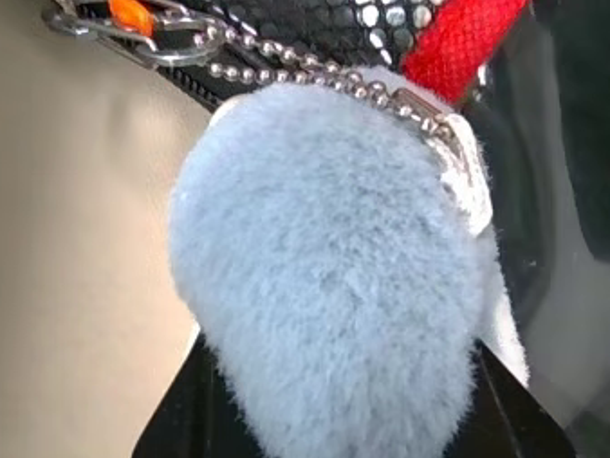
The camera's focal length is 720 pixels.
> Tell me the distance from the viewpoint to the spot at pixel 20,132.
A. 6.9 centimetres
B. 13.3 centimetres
B
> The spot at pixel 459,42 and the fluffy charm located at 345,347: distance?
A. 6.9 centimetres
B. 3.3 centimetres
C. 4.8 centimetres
A
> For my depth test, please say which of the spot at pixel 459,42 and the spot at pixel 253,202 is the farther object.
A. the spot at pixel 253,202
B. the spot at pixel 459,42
B
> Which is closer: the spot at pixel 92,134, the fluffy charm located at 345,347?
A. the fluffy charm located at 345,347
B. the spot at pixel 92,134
A
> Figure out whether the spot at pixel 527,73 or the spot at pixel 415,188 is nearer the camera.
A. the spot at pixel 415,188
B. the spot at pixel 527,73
A
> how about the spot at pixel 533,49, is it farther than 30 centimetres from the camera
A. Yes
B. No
B
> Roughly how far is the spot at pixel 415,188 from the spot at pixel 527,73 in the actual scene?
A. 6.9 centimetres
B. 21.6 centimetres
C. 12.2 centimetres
A
